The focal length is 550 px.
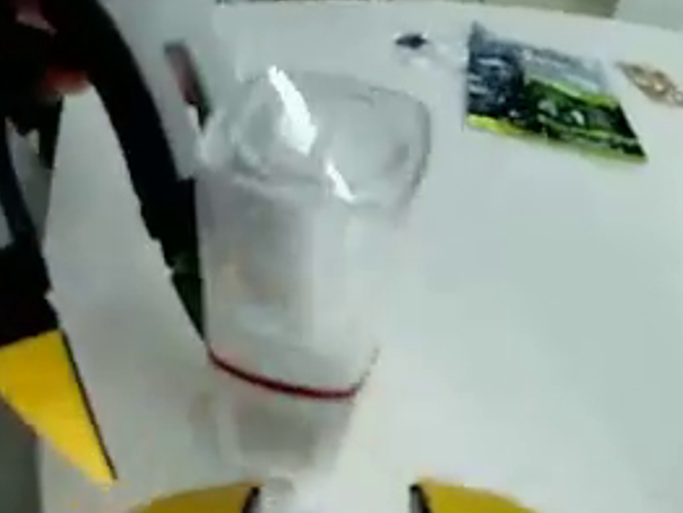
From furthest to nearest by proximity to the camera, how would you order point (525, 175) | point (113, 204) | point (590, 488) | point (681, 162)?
point (681, 162) > point (525, 175) > point (113, 204) > point (590, 488)

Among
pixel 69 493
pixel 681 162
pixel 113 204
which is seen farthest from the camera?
pixel 681 162

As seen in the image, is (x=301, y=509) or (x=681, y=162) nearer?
(x=301, y=509)

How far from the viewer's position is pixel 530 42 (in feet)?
1.33

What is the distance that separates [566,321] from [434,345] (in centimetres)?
6.0

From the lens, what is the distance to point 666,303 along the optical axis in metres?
0.22

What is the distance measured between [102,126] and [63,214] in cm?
6.9

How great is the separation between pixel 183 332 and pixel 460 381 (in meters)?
0.10

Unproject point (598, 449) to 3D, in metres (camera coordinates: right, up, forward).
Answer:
(0.090, -0.068, 0.168)

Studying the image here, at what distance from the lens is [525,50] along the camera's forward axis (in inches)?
15.22

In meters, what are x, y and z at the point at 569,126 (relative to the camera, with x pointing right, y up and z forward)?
(0.143, 0.081, 0.314)

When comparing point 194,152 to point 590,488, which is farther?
point 590,488

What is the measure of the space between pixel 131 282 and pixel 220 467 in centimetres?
8.2

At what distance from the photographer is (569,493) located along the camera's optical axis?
0.16 meters

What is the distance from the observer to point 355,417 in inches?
6.68

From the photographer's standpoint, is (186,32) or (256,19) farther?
(256,19)

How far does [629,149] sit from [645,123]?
0.199 ft

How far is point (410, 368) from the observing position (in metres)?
0.18

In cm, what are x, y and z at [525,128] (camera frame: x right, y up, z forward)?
(10.9, 7.5, 30.4)

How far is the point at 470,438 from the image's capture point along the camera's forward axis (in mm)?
169

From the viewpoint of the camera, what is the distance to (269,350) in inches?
4.24

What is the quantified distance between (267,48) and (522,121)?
171 millimetres

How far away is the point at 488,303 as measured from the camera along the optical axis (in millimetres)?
209
